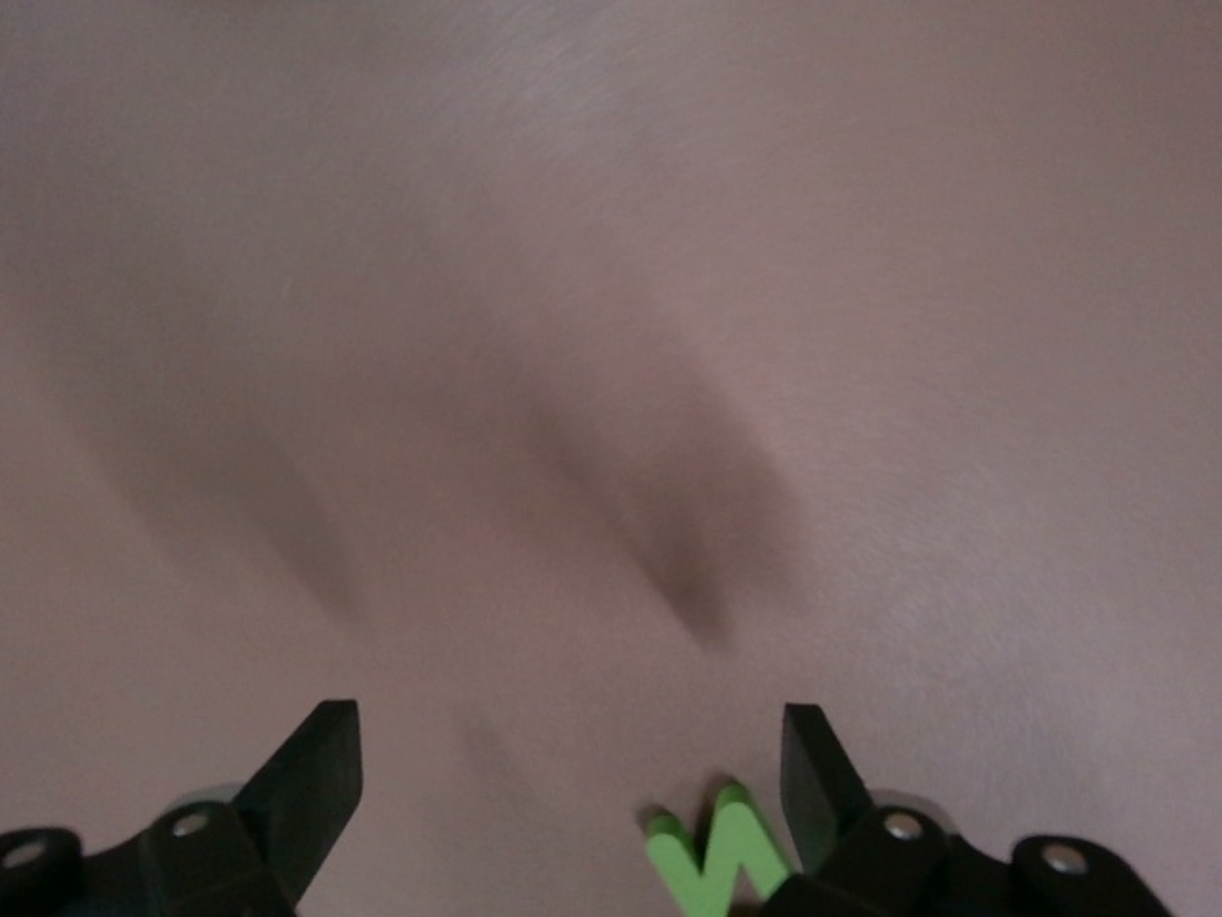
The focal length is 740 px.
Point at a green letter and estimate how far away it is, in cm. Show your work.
Position in the image: (739, 839)
Endpoints: (666, 883), (764, 826)
Apparent size = sqrt((764 - 666)^2 + (883 - 826)^2) = 113 px
Real size ≈ 3.0 cm
Distance from the camera = focal length * real size / apparent size = 740 * 3.0 / 113 = 19.6 cm
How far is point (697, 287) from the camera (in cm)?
16.8
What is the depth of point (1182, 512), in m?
0.168
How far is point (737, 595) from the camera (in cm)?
18.0
